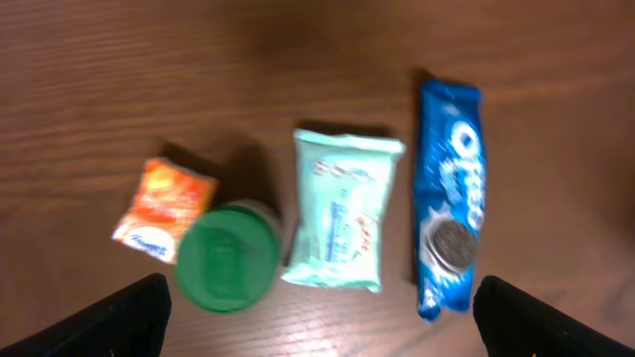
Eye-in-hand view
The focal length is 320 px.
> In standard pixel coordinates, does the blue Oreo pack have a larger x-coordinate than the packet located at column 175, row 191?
yes
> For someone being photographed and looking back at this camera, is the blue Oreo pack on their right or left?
left
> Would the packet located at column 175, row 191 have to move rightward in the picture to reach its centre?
yes
